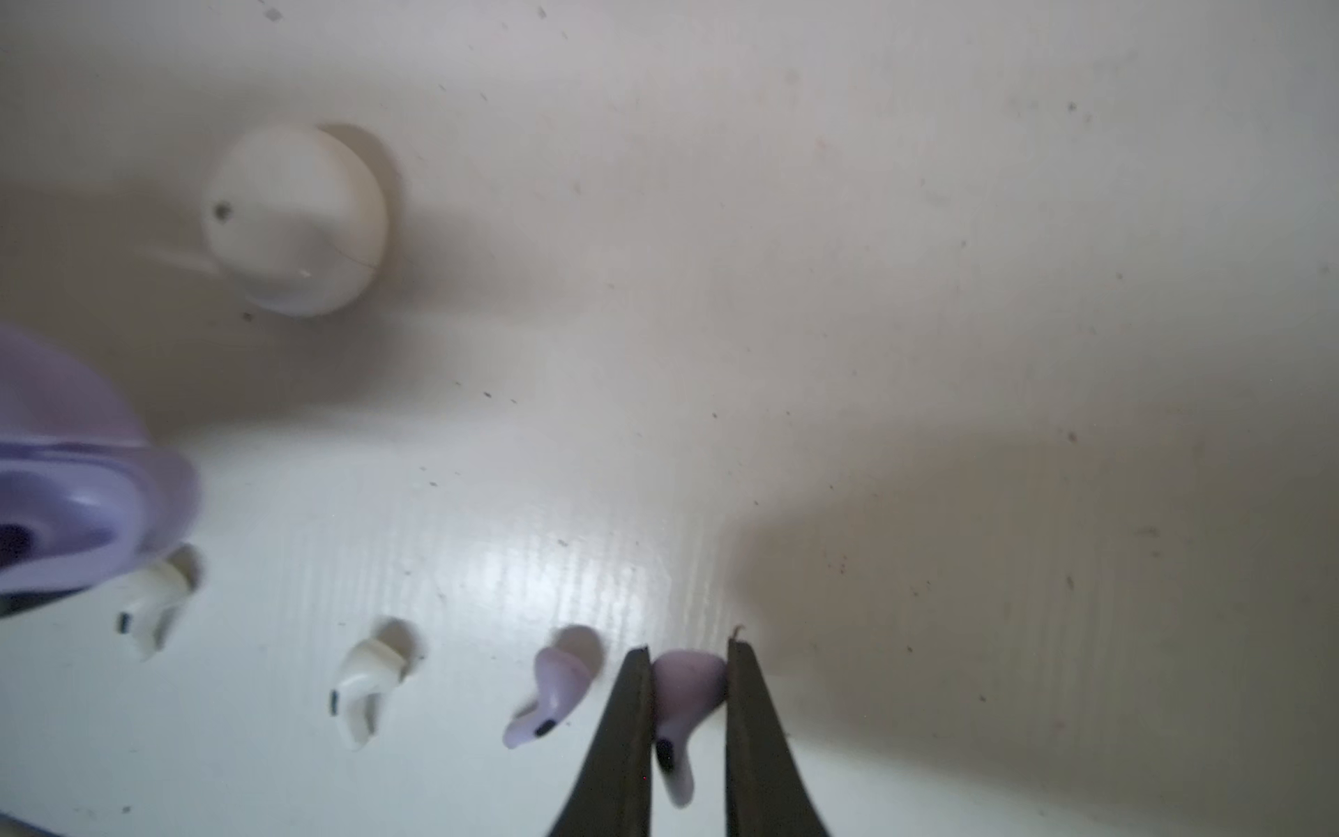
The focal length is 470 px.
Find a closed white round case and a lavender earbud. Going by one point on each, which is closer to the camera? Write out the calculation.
Closed white round case: pixel (293, 219), depth ~ 12.9 cm
Lavender earbud: pixel (689, 688), depth ~ 10.0 cm
Depths: 10.0 < 12.9
Answer: lavender earbud
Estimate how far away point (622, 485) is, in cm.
13.2
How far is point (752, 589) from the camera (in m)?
0.128
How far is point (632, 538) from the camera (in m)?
0.132
